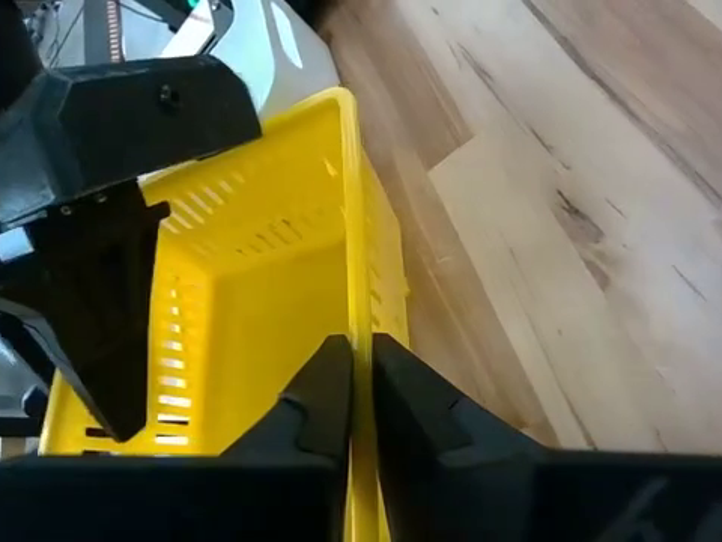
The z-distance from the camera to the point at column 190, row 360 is 20.8 centimetres.
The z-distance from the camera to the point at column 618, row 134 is 21.9 centimetres.
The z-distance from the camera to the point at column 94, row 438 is 16.2 centimetres.
